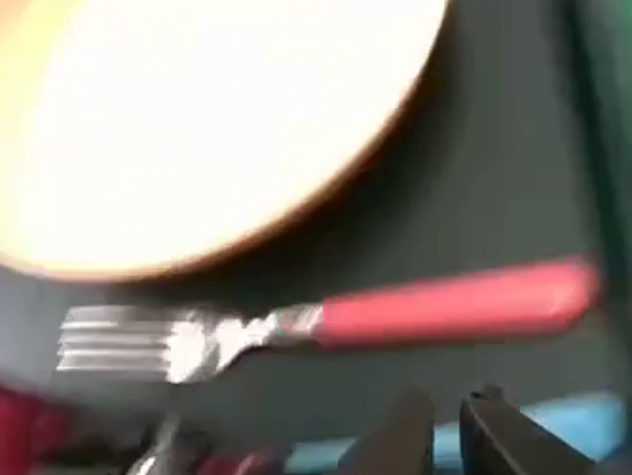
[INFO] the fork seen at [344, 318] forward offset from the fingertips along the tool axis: 14 cm
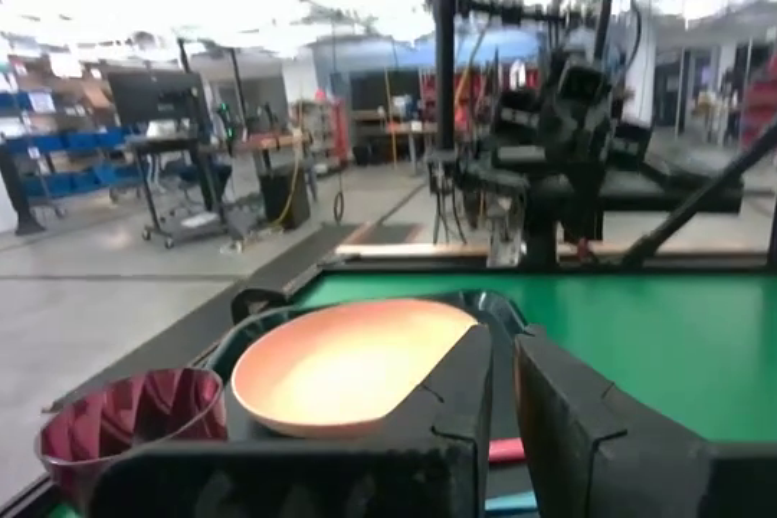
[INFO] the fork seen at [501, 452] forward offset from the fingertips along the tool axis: 20 cm
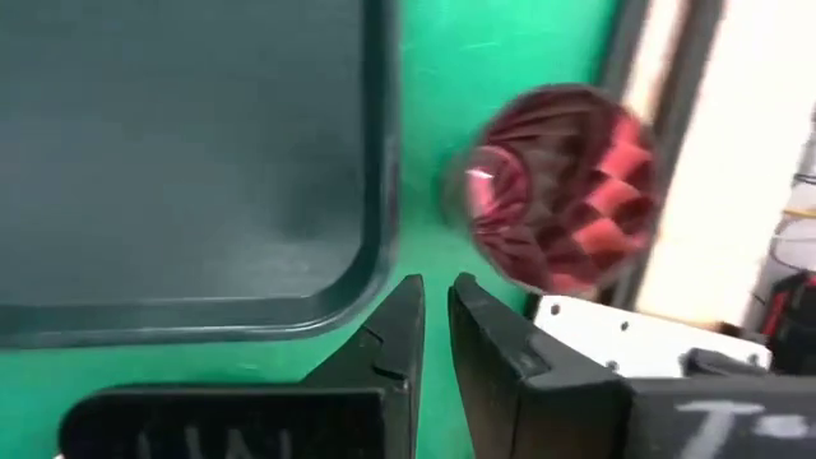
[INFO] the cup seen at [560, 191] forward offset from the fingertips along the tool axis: 19 cm
